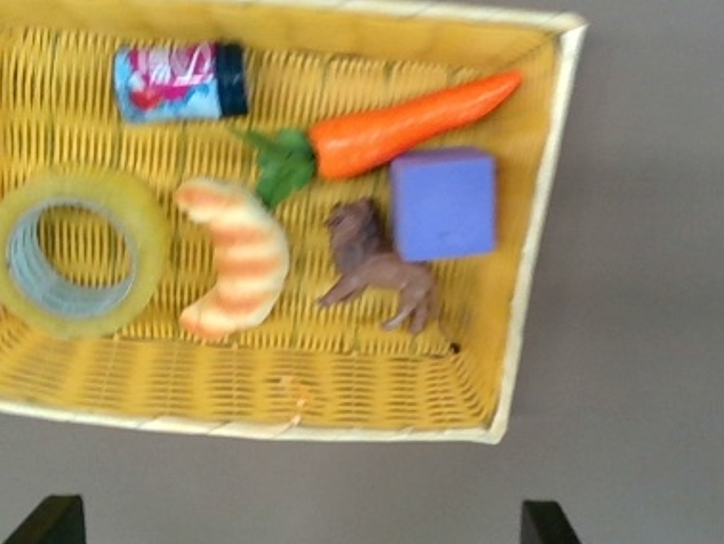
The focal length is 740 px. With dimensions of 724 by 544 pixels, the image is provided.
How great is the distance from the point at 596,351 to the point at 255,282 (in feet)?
0.864

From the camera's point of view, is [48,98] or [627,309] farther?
[627,309]

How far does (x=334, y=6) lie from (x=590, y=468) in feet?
1.361

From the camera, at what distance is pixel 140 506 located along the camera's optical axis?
1.959 ft

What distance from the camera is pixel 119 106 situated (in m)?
0.450

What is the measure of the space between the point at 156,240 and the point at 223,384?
0.366 feet

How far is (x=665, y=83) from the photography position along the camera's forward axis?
0.502 meters

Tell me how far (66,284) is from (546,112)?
1.127 feet

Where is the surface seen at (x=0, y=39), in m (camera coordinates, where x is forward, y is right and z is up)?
(0.461, -0.229, 0.148)

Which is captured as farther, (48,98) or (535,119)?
(48,98)

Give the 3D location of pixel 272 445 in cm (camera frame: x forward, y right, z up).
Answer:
(58.1, -6.9, -13.4)

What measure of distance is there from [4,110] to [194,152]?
127mm

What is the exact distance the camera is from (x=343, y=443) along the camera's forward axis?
58.5cm

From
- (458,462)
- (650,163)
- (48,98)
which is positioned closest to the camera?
(48,98)

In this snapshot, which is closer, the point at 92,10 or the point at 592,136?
the point at 92,10

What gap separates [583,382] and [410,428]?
0.512ft

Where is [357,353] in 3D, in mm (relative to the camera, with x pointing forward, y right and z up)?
(551, -4, -60)

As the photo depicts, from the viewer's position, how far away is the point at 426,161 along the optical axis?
456 millimetres

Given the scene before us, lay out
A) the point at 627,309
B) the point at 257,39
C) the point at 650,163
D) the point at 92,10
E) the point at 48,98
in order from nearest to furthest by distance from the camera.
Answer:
the point at 92,10 < the point at 257,39 < the point at 48,98 < the point at 650,163 < the point at 627,309

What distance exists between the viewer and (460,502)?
0.606 meters

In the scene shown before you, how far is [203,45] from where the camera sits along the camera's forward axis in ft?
1.479

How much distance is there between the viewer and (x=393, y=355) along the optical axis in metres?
0.553

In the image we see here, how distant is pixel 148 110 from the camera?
0.451 m
